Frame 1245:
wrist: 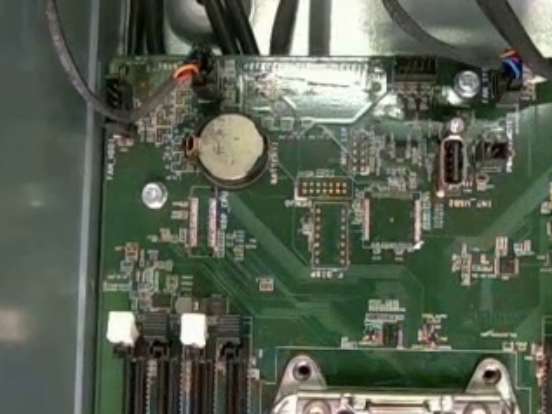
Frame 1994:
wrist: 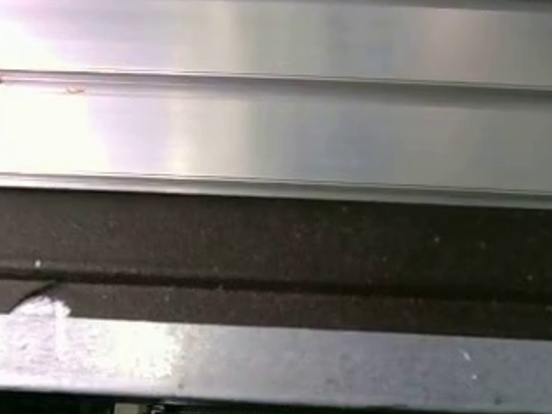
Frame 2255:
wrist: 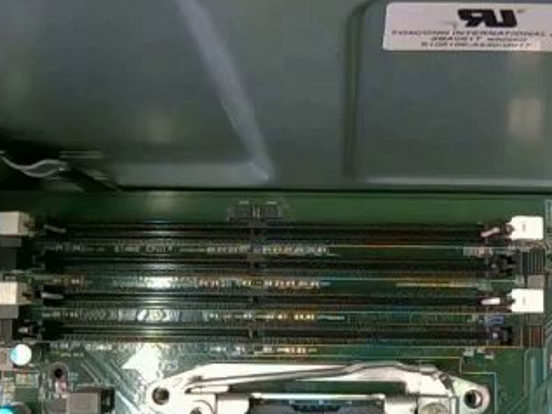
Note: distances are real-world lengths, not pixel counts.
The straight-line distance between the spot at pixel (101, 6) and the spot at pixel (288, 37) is 2.8cm.
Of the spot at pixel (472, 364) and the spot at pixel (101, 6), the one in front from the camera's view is the spot at pixel (101, 6).
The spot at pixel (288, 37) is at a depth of 11.1cm.
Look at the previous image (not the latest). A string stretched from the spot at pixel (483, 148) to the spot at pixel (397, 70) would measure 4.3cm.
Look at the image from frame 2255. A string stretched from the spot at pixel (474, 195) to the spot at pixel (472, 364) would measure 5.1cm.
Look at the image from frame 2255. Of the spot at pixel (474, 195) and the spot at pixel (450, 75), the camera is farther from the spot at pixel (474, 195).
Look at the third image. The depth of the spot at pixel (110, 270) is 21.4cm.
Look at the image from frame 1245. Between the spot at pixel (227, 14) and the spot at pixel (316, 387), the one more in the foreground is the spot at pixel (316, 387).
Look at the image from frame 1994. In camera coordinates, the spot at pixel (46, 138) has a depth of 26.2cm.
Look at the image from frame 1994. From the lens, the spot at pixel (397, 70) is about 25.6cm away.
